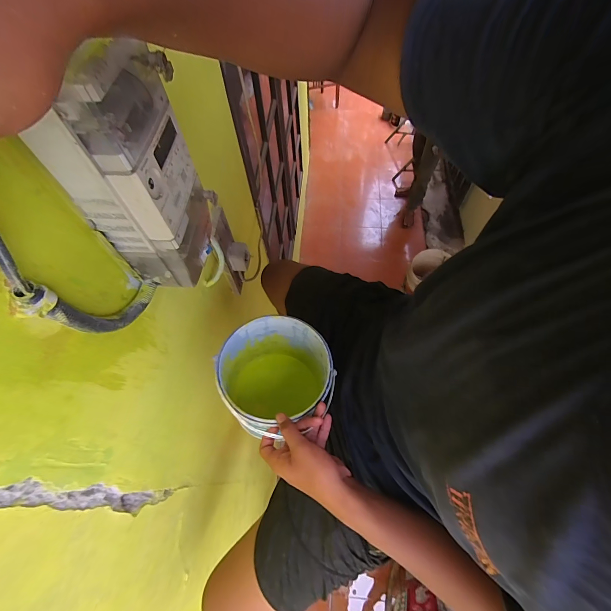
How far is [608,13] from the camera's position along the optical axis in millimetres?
158

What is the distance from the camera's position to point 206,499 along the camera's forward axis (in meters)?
0.795

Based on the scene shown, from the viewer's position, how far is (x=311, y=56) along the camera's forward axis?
0.275 meters

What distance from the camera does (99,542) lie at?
1.347ft

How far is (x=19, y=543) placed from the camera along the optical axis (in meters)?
0.296

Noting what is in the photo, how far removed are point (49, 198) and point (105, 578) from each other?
0.493 m

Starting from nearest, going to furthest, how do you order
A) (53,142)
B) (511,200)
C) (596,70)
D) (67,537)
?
(596,70), (511,200), (53,142), (67,537)

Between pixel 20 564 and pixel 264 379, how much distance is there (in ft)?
1.363

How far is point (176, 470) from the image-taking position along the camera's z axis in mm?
614

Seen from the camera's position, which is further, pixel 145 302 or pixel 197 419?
pixel 197 419

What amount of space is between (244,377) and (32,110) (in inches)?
21.71

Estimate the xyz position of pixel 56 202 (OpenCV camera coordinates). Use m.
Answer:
(-0.256, -0.105, 0.319)

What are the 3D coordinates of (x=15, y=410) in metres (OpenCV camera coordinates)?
(-0.269, 0.097, 0.289)

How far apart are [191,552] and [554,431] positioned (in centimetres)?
83.6

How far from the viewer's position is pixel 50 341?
0.322 meters

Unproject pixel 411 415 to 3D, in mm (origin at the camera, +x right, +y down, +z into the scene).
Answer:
(114, 117, 334)

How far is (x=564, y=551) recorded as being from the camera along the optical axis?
7.14 inches

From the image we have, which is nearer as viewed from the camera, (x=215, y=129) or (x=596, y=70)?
(x=596, y=70)

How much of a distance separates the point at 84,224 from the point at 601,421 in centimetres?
47.2

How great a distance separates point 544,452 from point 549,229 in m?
0.136

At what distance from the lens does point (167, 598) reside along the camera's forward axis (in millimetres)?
606

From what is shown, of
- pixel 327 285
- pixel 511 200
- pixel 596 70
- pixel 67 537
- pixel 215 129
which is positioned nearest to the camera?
pixel 596 70

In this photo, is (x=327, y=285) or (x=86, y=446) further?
(x=327, y=285)
